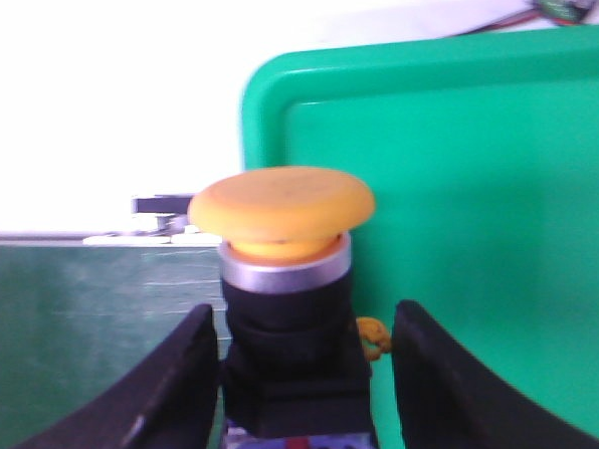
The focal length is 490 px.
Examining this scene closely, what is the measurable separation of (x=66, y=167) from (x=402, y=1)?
23.7 cm

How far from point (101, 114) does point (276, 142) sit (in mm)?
123

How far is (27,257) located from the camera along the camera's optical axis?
260 mm

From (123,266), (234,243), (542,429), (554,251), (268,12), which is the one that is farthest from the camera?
(268,12)

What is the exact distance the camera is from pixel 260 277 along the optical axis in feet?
0.301

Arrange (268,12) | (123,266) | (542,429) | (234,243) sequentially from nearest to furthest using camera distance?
1. (542,429)
2. (234,243)
3. (123,266)
4. (268,12)

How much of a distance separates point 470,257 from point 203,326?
0.741 ft

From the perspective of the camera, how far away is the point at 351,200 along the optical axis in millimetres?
99

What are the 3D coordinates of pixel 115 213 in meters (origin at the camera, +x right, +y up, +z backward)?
(-0.119, 0.007, -0.323)

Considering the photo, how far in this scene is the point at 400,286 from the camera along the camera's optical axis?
30.0 cm

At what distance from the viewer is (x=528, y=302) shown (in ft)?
0.951

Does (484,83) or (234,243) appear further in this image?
(484,83)

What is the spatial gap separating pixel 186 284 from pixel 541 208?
205mm

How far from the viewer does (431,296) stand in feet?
0.978

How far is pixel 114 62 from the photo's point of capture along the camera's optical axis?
32.4 centimetres

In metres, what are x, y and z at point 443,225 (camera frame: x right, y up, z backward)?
(0.086, -0.001, -0.295)

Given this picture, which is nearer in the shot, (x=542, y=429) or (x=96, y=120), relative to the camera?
(x=542, y=429)

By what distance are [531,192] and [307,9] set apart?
0.175m

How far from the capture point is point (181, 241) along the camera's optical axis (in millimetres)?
251

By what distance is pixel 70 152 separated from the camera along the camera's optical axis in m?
0.327

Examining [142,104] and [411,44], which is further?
[142,104]

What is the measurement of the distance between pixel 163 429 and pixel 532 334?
27.2 cm

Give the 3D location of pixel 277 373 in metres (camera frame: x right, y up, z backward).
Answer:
(-0.004, -0.028, -0.096)
